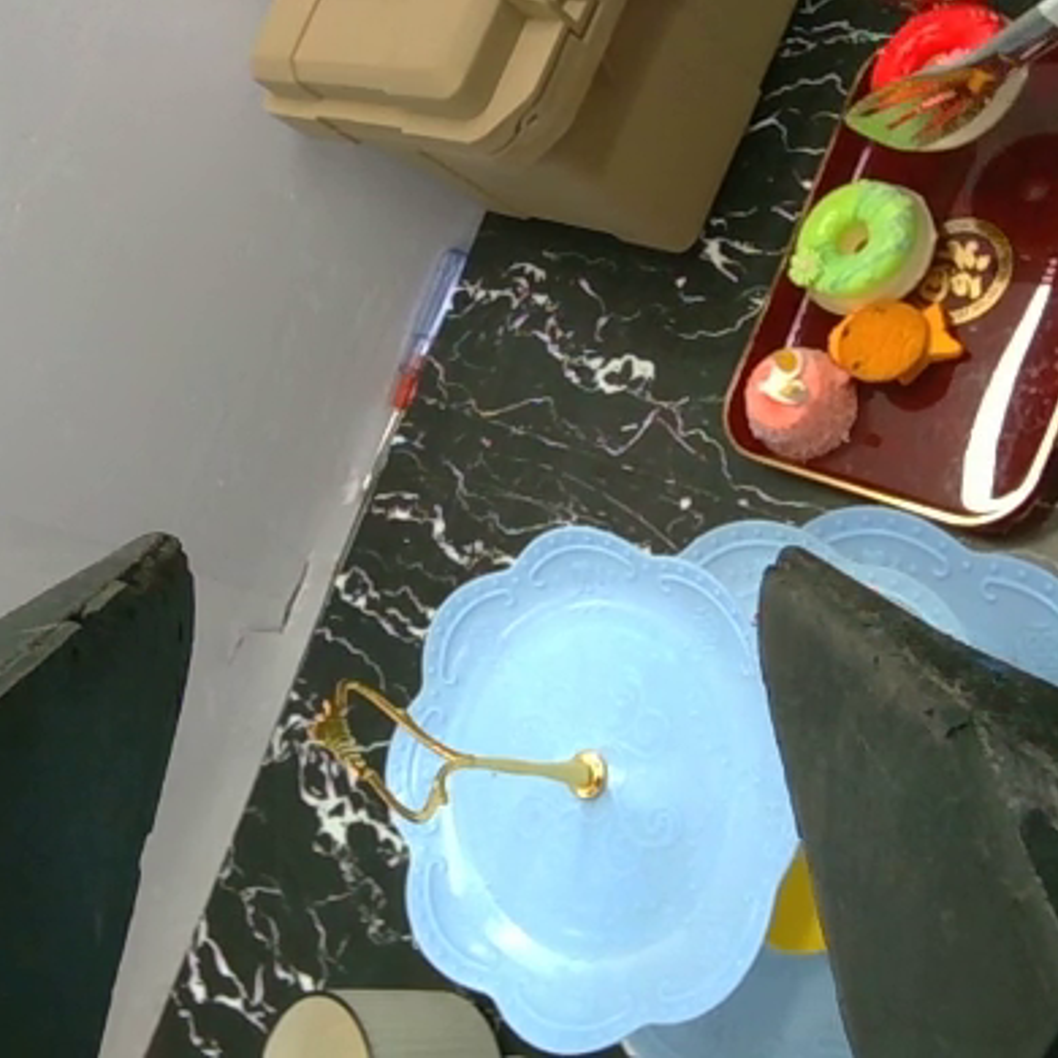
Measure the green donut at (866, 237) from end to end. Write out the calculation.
True size ≈ 6.5 cm
Edges: (833, 307), (894, 186)
Size in the image = √((894 − 833)² + (307 − 186)²) = 136 px
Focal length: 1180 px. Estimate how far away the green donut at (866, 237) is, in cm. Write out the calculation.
Depth = focal length × true size / size in the image = 1180 × 6.5 / 136 = 56.4 cm
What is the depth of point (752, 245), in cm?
66.0
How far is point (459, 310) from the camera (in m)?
0.82
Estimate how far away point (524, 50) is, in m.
0.55
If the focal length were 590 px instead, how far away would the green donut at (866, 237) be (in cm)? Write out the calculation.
Depth = focal length × true size / size in the image = 590 × 6.5 / 136 = 28.2 cm
